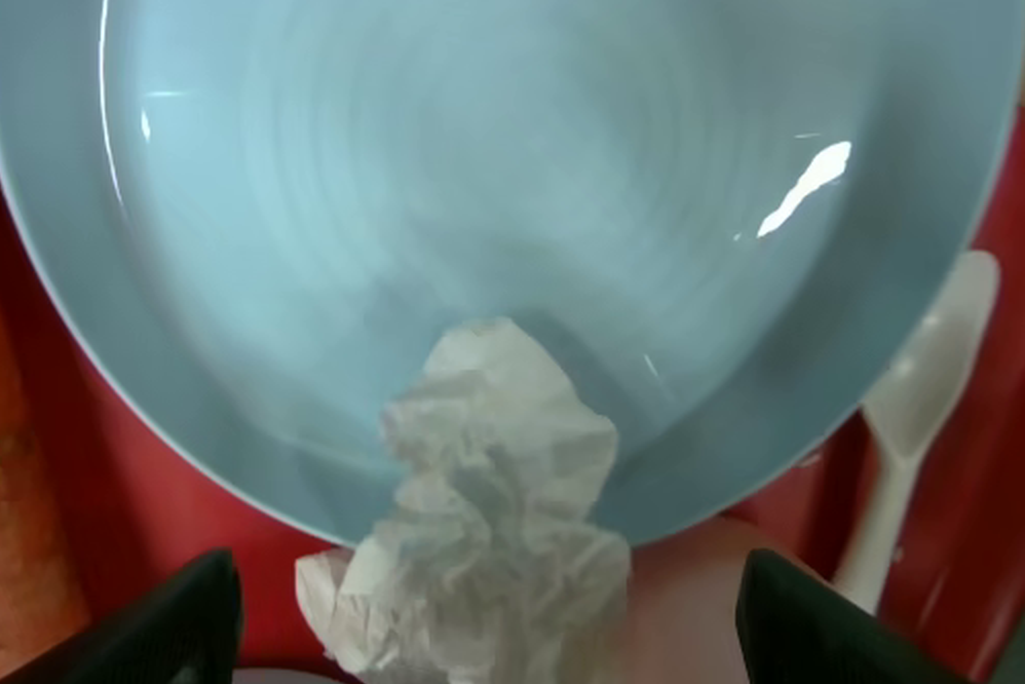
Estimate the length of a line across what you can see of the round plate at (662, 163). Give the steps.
Actual size ≈ 17.9 cm
Edges: (35, 258), (952, 258)
Size in the image = 952 - 35 = 917 px
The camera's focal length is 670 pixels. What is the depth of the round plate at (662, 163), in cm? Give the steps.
Distance from the camera = focal length * actual size / size in the image = 670 * 17.9 / 917 = 13.1 cm
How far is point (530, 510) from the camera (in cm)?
13.7
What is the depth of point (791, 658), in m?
0.079
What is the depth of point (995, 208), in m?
0.161
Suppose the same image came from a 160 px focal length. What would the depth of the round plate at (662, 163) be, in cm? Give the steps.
Distance from the camera = focal length * actual size / size in the image = 160 * 17.9 / 917 = 3.1 cm
